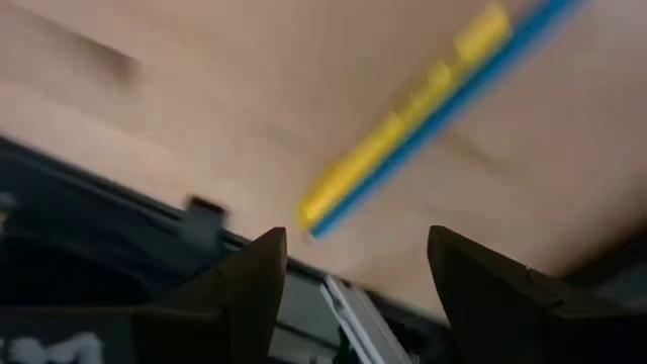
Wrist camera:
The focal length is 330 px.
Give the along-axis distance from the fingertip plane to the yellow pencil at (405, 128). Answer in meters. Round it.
0.06 m.
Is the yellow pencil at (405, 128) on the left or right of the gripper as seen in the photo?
Right.
